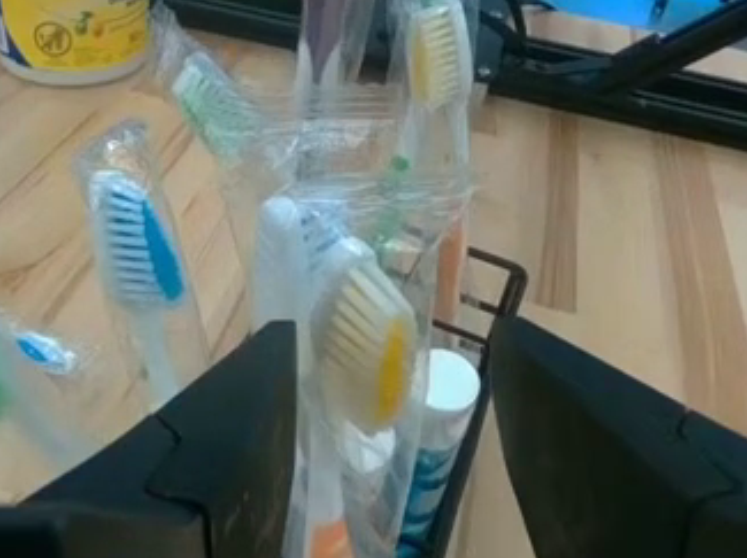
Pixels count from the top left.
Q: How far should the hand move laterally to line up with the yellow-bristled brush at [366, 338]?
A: 0.005 m to the left.
